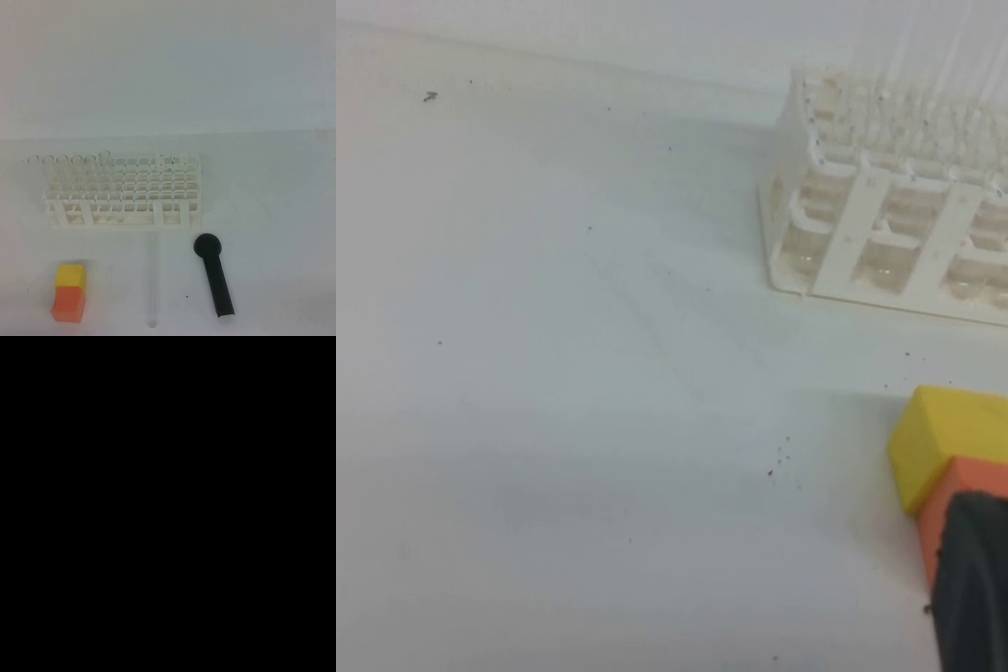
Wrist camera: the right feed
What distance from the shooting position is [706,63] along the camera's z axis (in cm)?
58.4

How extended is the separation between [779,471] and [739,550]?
1.54 inches

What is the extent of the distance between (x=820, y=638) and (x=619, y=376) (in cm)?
12.6

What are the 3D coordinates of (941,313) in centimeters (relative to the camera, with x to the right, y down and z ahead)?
(12.3, -1.1, 38.6)

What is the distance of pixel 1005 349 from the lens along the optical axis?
1.229 feet

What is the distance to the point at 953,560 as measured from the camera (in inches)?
4.27

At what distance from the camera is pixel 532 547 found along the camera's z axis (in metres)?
0.26

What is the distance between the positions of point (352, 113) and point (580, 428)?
27.9 centimetres

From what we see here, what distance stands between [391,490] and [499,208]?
0.607 feet

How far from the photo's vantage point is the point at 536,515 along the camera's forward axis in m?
0.27

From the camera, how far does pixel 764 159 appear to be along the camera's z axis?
0.50 metres

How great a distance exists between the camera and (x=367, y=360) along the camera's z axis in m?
0.32

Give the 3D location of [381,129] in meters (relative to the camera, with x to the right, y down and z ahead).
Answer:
(-0.159, -0.113, 0.470)

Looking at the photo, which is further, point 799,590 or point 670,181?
point 670,181

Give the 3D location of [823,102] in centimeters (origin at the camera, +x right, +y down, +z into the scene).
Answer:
(7.7, -12.0, 43.8)

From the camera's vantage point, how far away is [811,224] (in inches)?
14.65

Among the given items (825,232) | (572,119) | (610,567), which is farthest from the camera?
(572,119)

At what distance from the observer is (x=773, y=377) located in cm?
33.9

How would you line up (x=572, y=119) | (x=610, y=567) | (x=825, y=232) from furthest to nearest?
1. (x=572, y=119)
2. (x=825, y=232)
3. (x=610, y=567)

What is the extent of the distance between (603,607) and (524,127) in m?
0.33

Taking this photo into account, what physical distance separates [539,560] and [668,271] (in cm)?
17.2

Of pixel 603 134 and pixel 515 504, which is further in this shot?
pixel 603 134

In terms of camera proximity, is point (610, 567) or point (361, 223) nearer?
point (610, 567)
